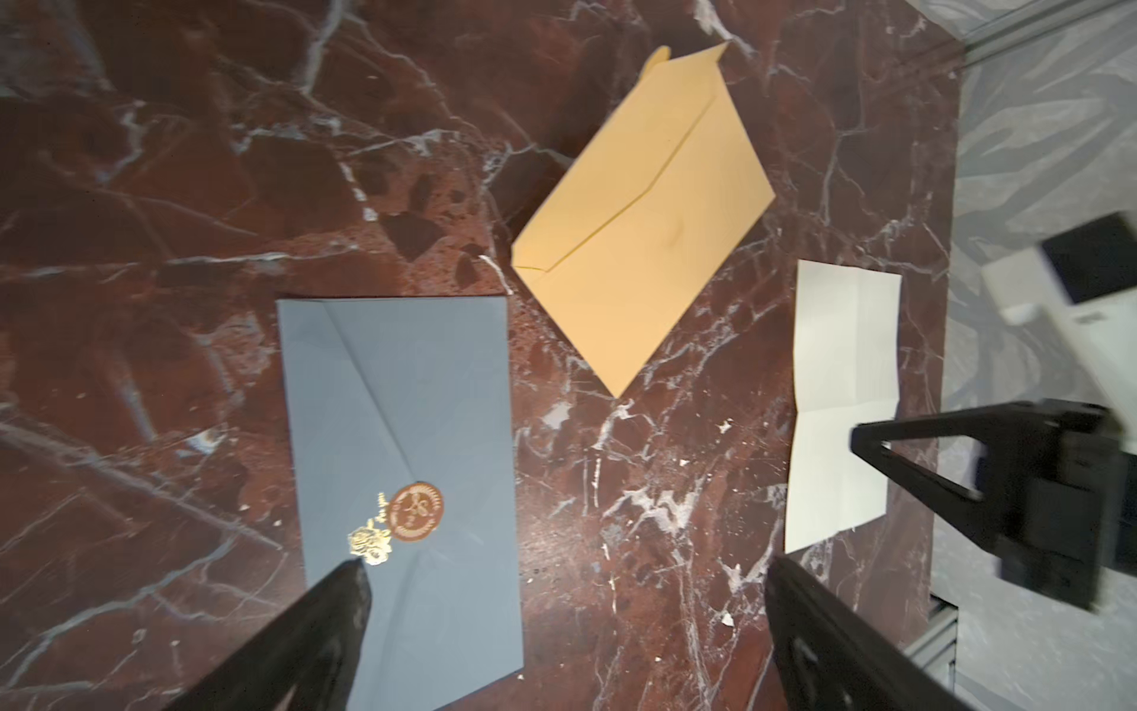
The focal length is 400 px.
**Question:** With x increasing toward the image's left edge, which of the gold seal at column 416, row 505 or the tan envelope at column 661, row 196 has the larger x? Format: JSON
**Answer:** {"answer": "the gold seal"}

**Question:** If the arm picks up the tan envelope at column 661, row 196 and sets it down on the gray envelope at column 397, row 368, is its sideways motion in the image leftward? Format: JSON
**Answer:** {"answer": "yes"}

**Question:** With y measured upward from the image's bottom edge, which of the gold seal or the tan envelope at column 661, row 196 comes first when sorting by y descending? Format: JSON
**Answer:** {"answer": "the tan envelope"}

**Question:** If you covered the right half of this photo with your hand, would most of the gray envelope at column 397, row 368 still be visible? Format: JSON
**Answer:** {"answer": "yes"}

